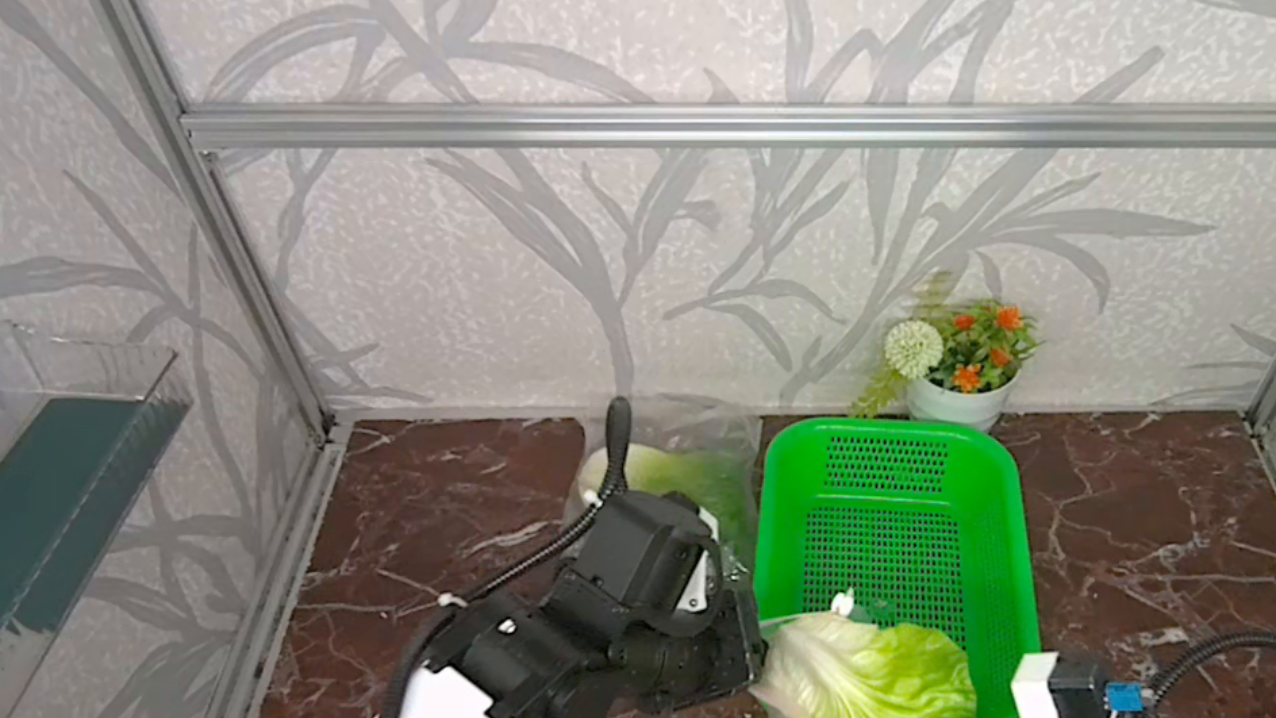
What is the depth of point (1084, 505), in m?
1.150
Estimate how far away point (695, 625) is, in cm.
65.2
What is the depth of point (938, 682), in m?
0.615
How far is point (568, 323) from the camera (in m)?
1.170
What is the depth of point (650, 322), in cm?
117.7
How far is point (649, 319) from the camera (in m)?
1.174
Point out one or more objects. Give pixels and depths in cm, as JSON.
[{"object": "potted flower plant", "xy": [959, 368], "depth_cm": 110.1}]
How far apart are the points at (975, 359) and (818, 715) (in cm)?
56.4
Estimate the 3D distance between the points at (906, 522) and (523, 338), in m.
0.500
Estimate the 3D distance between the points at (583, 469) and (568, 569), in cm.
55.4
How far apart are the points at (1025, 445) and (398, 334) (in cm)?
76.4
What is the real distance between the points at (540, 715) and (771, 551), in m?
0.491
